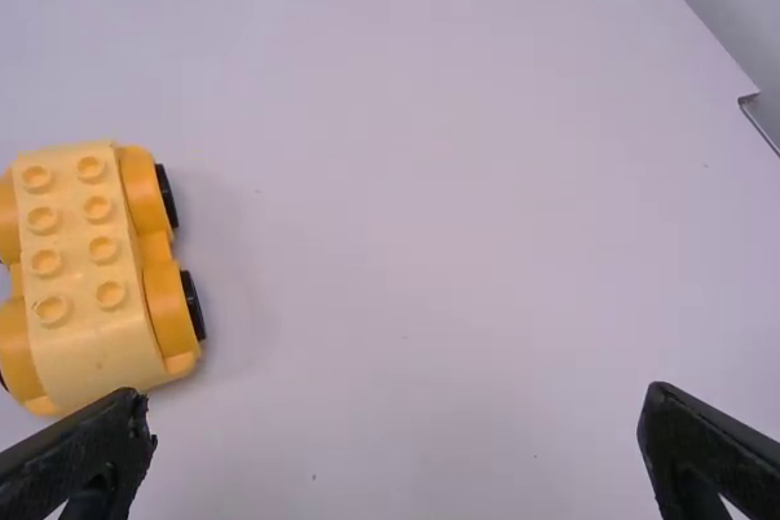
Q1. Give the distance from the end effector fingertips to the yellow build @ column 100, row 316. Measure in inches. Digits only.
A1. 4.2

